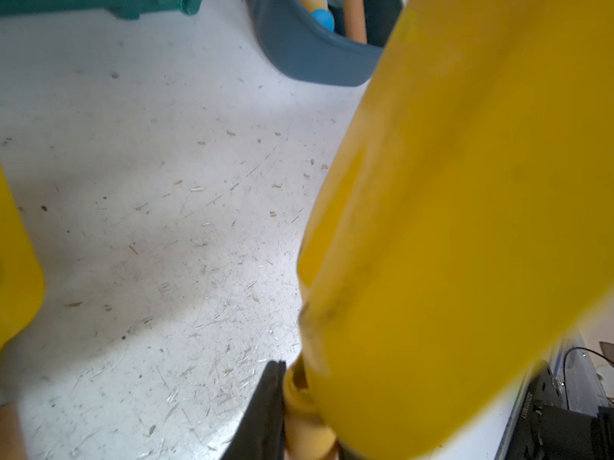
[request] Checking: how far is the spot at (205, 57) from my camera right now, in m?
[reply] 0.212 metres
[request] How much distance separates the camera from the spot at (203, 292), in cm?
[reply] 17.5 centimetres
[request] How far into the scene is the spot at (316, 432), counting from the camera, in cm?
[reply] 6.8 centimetres
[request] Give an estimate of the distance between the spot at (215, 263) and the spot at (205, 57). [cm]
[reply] 15.9 centimetres
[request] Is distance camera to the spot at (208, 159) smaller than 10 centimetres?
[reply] no
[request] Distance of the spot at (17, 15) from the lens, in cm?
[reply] 15.3 centimetres
